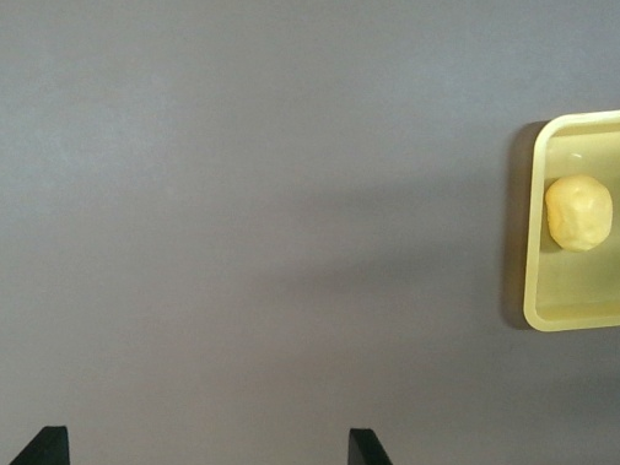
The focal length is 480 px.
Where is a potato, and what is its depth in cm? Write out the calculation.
Location: (578, 211)
Edges: (578, 176), (578, 250)
Size in the image = 250 - 176 = 74 px
Actual size ~ 8.8 cm
Depth = focal length * actual size / size in the image = 480 * 8.8 / 74 = 57.1 cm
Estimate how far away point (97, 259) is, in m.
0.586
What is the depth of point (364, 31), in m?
0.536
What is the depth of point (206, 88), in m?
0.548
